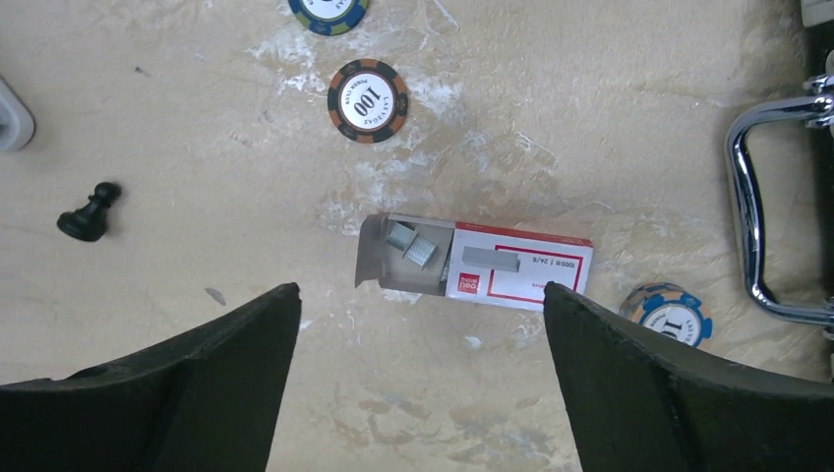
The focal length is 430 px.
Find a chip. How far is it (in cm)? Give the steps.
Position in the image: (369, 92)
Edge pixels: (339, 72), (396, 130)
Span in pixels = sqrt((396 - 339)^2 + (130 - 72)^2) = 81 px
Real span ≈ 3.9 cm
Distance from the camera = focal length * real span / span in pixels = 430 * 3.9 / 81 = 20.7 cm
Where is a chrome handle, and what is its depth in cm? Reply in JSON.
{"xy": [808, 108], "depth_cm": 16.8}
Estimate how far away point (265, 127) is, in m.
0.218
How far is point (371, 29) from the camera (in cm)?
20.2
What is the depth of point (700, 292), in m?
0.219
